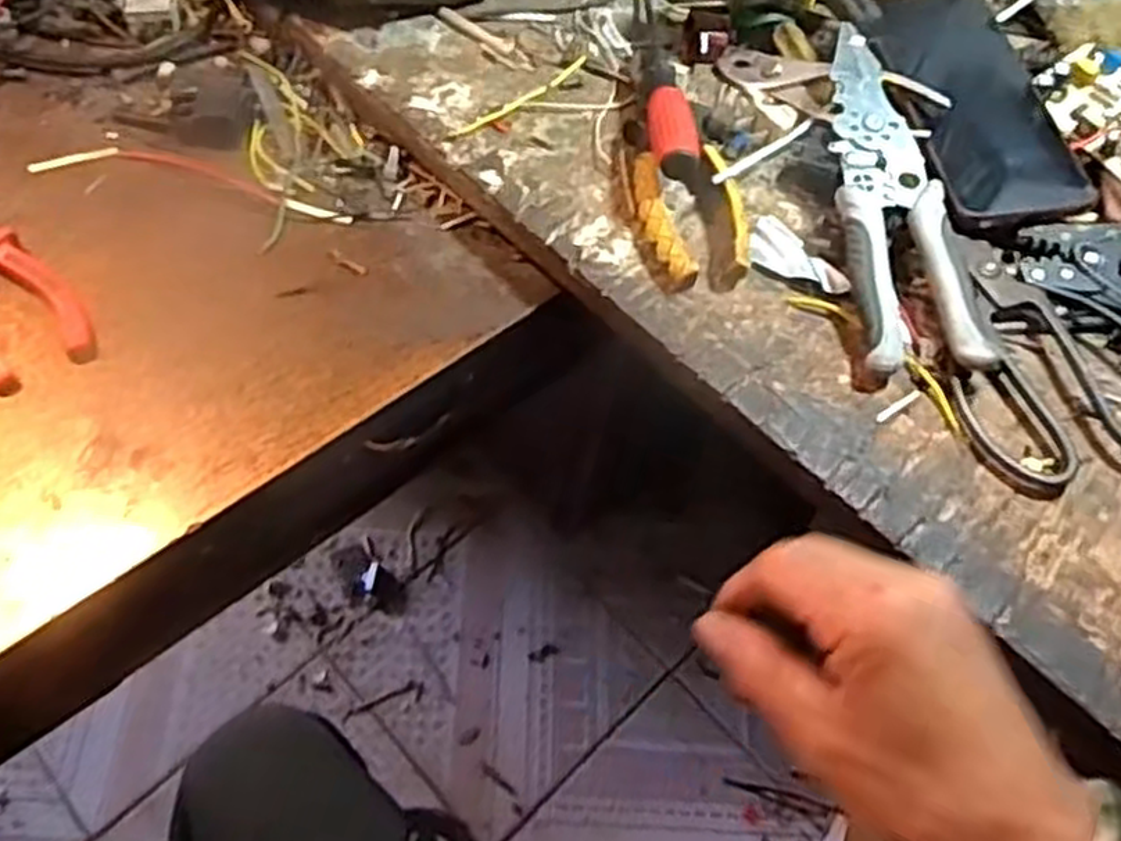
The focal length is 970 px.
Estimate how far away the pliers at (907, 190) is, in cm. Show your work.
Edge pixels: (845, 24), (968, 370)
Physical size across the view ≈ 19.3 cm
Apparent size = √((968 − 845)² + (370 − 24)²) = 367 px
Distance from the camera = focal length × physical size ÷ apparent size = 970 × 19.3 ÷ 367 = 51.0 cm
